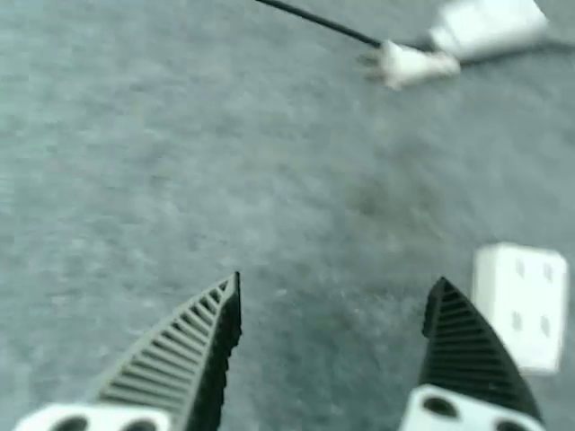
Prompt: Estimate the distance between the camera and the spot at (540,317). (Unit: cm) No need to be exact. Leave out the unit.
Response: 16

Prompt: What is the depth value of the spot at (161,165)? (Unit: cm) No need to be exact. Leave out the unit.
Response: 17

Prompt: Please report the distance between the lens and the spot at (478,270). (Unit: cm) No need to be exact. Leave out the unit.
Response: 17

Prompt: Estimate the camera's range to the spot at (256,306). (Unit: cm) No need to be exact. Leave out the unit.
Response: 16

Prompt: The spot at (288,174) and the spot at (256,306): distance? (Unit: cm) No need to be exact. Leave out the unit.
Response: 6

Prompt: how far is it the spot at (161,165) to the spot at (280,258)
(Unit: cm) No need to be exact. Leave out the unit.
Response: 6

